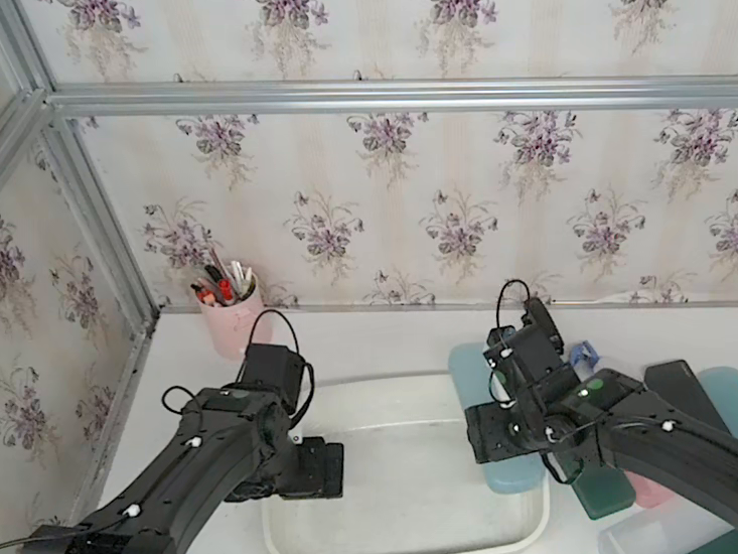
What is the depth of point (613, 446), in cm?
63.5
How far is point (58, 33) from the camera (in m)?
0.91
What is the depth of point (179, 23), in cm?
91.0
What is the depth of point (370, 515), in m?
0.98
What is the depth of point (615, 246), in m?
1.19
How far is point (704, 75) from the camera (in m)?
0.98
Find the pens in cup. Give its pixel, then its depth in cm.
(214, 287), 109.6 cm
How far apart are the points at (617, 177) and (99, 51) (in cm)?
72.2
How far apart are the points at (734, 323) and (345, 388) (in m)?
0.66
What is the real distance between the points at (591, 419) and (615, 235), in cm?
61.6
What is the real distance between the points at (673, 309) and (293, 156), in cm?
66.8
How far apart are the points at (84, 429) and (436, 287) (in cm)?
58.2
